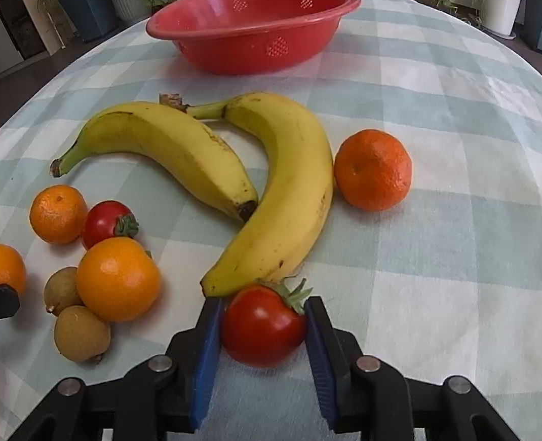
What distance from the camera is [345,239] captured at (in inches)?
5.68

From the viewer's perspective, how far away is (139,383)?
0.068 meters

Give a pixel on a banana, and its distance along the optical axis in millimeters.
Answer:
(286, 200), 129 millimeters

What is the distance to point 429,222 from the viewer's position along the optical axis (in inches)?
5.60

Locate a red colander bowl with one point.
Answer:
(256,23)

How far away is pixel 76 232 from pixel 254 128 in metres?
0.123

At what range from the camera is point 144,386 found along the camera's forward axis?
0.067 m

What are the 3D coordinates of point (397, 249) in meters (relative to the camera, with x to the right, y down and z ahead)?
(0.059, 0.013, 0.137)

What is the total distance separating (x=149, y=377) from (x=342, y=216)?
114 millimetres

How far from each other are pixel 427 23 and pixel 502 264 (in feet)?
1.070

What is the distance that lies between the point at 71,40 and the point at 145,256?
10.671 ft

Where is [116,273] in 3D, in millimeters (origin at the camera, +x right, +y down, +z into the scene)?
(-63, 21, 114)

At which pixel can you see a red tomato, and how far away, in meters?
[264,325], 0.101 meters

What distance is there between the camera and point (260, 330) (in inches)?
3.97

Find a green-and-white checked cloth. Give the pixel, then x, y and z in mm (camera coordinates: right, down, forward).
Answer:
(489, 256), at (109, 17, 126)

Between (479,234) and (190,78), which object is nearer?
(479,234)

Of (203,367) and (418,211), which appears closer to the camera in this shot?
(203,367)

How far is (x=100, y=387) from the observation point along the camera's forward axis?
0.069 meters

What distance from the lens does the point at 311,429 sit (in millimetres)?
97

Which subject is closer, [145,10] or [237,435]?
[237,435]

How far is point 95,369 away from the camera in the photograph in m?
0.118
